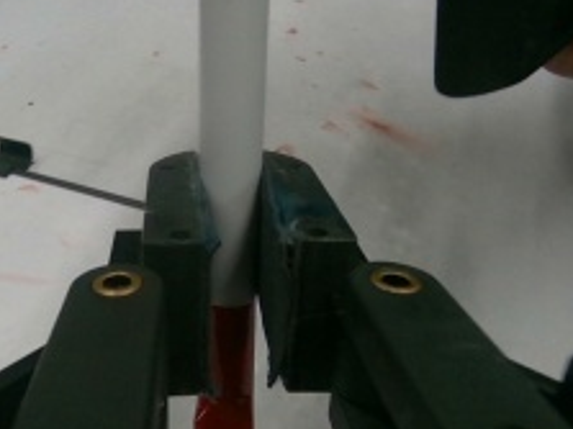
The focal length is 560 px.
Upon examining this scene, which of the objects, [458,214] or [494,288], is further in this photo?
[458,214]

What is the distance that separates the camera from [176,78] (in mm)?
262

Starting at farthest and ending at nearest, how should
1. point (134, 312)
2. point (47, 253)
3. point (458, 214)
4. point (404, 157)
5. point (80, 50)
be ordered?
point (80, 50) → point (404, 157) → point (458, 214) → point (47, 253) → point (134, 312)

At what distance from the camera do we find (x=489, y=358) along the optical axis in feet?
0.204

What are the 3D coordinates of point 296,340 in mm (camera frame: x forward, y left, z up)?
(80, -1, -18)

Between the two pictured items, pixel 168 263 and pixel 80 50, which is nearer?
pixel 168 263

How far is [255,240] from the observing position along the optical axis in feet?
0.329

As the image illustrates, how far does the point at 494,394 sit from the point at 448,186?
174 millimetres

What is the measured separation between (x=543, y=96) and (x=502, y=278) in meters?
0.120

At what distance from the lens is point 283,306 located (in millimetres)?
81

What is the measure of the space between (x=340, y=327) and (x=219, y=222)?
0.030 metres

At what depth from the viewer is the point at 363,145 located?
23.7 centimetres

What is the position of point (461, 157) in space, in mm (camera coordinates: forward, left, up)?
(237, -68, 22)

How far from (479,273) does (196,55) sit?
168 mm

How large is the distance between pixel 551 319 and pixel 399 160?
81 millimetres

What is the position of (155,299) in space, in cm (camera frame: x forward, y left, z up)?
(6.8, 1.7, -1.1)

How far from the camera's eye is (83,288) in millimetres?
69

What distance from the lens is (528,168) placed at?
0.236m

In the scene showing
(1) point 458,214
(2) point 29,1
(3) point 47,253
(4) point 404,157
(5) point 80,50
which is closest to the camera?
(3) point 47,253

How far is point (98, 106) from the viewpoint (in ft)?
0.788

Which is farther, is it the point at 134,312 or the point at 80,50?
the point at 80,50

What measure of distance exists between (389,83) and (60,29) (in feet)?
0.565

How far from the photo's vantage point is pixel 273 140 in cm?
23.4
